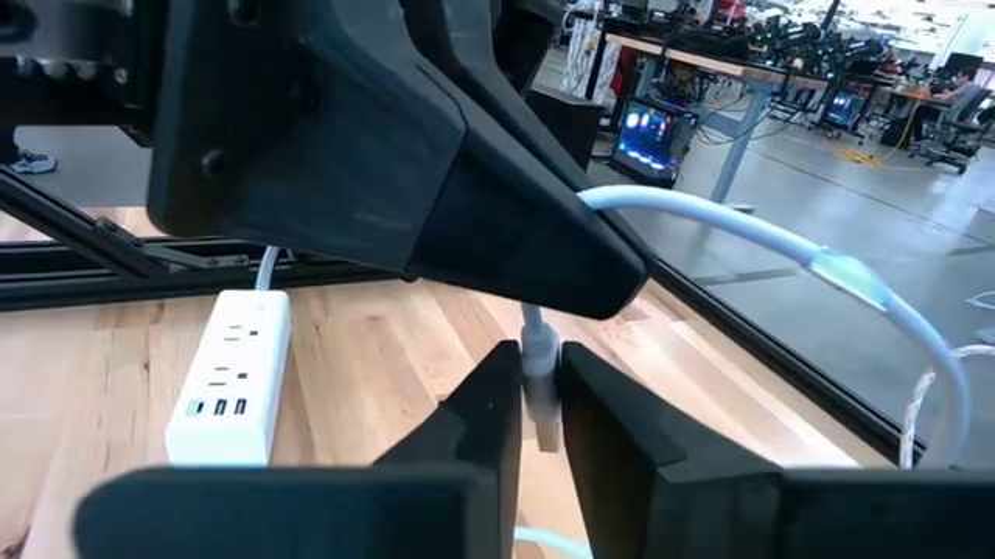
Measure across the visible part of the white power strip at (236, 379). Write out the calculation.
Physical size: about 5.1 cm
Edges: (190, 372), (280, 386)
Apparent size = sqrt((280 - 190)^2 + (386 - 372)^2) = 91 px
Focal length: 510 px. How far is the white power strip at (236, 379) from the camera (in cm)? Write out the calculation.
Distance from the camera = focal length * physical size / apparent size = 510 * 5.1 / 91 = 28.6 cm
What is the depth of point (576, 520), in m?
0.294
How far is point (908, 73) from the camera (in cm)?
443.7
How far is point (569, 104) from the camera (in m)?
2.431
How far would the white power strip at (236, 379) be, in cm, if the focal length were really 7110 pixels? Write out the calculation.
Distance from the camera = focal length * physical size / apparent size = 7110 * 5.1 / 91 = 398.5 cm
